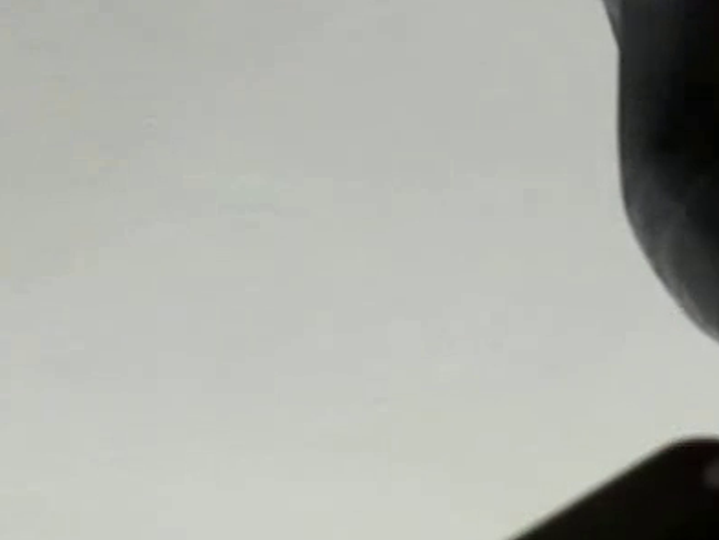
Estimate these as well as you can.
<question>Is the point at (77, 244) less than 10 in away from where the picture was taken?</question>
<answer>No.</answer>
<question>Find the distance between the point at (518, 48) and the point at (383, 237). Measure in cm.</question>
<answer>Around 13 cm.</answer>
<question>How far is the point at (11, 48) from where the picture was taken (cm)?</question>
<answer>Around 64 cm.</answer>
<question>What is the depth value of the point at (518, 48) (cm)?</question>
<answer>Around 69 cm.</answer>
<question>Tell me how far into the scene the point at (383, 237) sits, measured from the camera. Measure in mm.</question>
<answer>Around 647 mm.</answer>
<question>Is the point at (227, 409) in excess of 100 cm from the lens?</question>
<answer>No.</answer>
